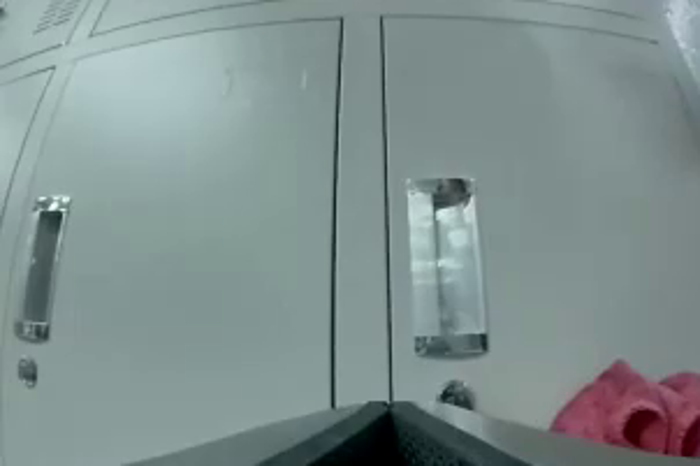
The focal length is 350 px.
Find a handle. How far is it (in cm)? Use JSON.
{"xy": [441, 260], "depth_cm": 20.0}
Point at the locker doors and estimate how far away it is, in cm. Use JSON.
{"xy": [209, 246], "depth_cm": 20.3}
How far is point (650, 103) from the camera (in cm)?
23.5
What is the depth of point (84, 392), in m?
0.175
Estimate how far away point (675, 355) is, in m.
0.179
